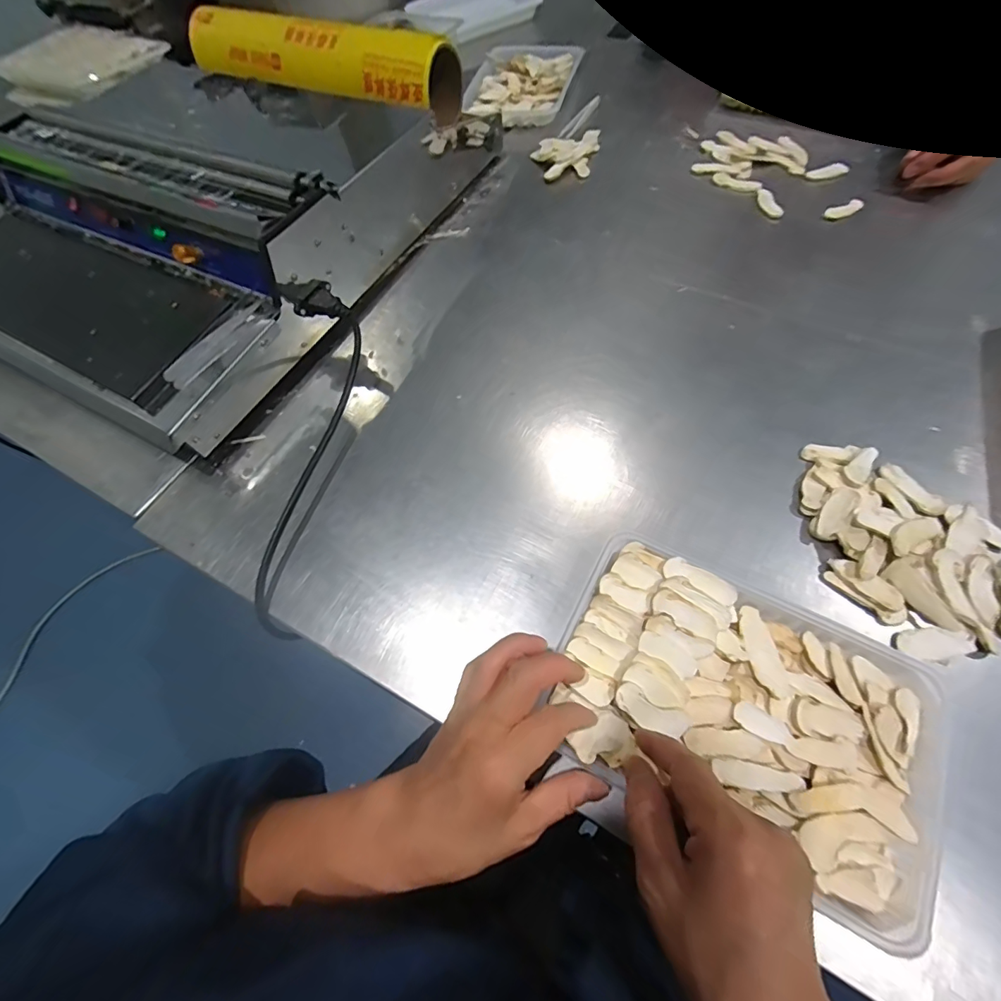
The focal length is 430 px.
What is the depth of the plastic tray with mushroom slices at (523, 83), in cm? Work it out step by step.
Endpoints: (463, 111), (584, 52)
Actual size ≈ 21.7 cm
Size in the image = √((584 − 463)² + (111 − 52)²) = 135 px
Distance from the camera = focal length × actual size ÷ size in the image = 430 × 21.7 ÷ 135 = 69.1 cm
